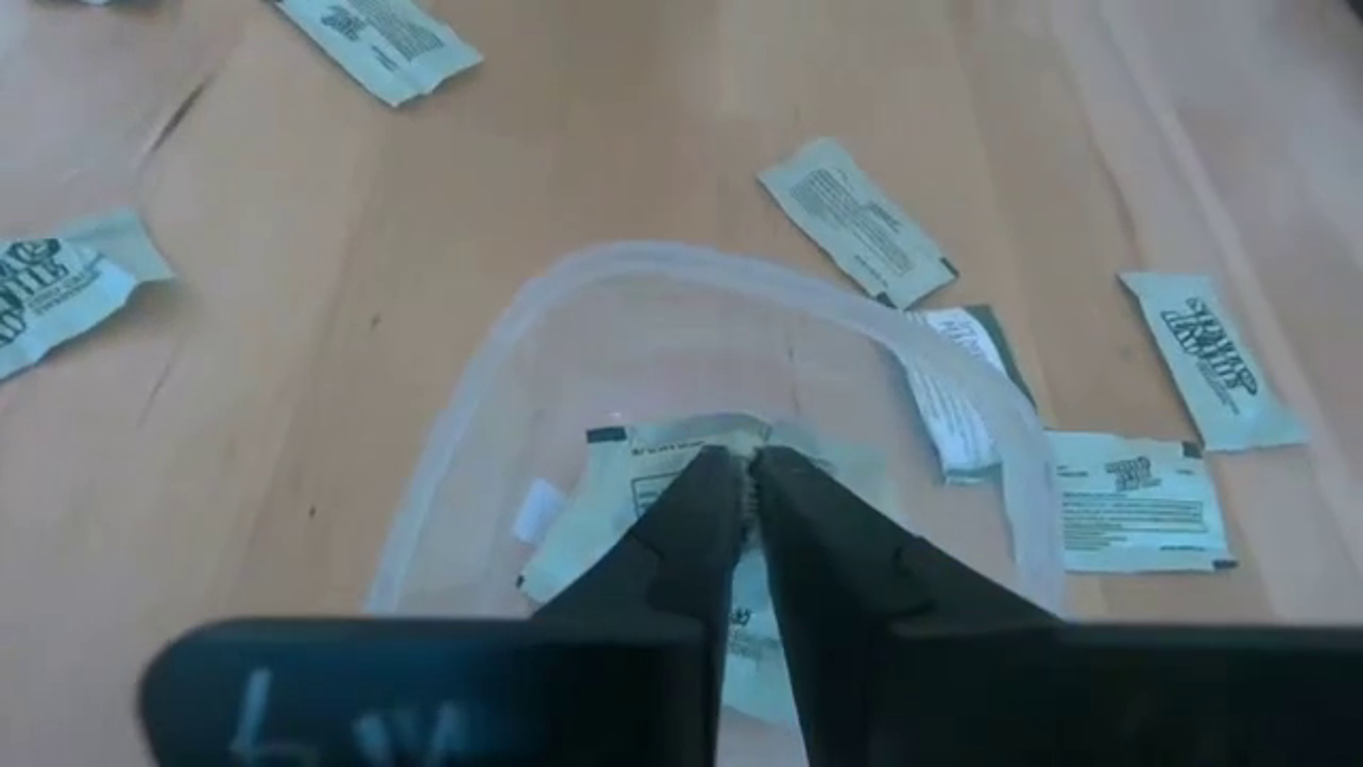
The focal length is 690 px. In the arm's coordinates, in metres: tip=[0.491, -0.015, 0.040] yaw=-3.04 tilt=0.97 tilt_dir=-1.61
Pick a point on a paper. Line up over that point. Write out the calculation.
Paper: at (874, 241)
Spot straight below the gripper: (691, 581)
Gap right in the image ≈ 0.054 m
Gap up in the image ≈ 0.102 m
Image right, in the arm's axes = (cos(yaw), sin(yaw)) = (cos(-3.04), sin(-3.04)) = (-0.995, -0.101)
Image up, in the arm's axes = (-sin(yaw), cos(yaw)) = (0.101, -0.995)
Move = gap right · image right + gap up · image up = 0.054 · (-0.995, -0.101) + 0.102 · (0.101, -0.995) = (-0.043, -0.107) m
Goal = tip + move = (0.491, -0.015) + (-0.043, -0.107) = (0.448, -0.122) m
Distance to move = √((-0.043)² + (-0.107)²) = 0.115 m
Lined up to begin with (within 0.02 m)? 0.115 ≥ 0.02, so no
